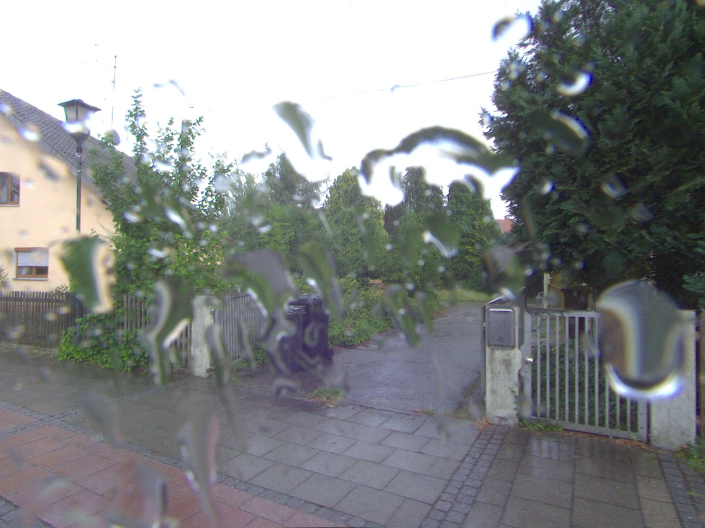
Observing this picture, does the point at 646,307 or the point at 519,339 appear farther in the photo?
the point at 646,307

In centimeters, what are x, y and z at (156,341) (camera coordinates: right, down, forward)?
(-284, 108, 609)

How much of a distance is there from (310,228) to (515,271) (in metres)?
18.0

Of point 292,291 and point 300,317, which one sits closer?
point 300,317

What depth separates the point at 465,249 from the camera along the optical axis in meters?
38.9

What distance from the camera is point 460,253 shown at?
3899 centimetres

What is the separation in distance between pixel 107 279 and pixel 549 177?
21.6 feet

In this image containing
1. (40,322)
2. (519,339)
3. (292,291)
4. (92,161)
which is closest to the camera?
(519,339)

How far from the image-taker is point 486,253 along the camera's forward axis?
37422mm

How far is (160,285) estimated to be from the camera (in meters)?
6.32

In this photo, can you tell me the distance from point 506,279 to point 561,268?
2707 cm

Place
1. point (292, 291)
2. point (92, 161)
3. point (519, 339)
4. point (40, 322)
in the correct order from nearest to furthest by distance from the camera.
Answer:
point (519, 339) < point (92, 161) < point (40, 322) < point (292, 291)

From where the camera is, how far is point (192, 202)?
24.6 ft

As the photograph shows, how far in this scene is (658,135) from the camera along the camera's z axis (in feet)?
11.8

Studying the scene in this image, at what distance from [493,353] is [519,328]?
3.18 m

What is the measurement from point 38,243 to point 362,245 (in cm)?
1383

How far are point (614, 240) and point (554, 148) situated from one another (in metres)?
0.95

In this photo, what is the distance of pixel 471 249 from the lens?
3863 centimetres

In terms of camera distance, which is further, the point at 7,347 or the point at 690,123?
the point at 7,347

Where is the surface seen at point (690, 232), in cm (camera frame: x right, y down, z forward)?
(281, -25, 378)

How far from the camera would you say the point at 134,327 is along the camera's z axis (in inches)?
256

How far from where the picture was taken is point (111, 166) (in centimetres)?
717

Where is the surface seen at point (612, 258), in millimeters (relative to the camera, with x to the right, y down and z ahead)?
(2363, -50, 4090)
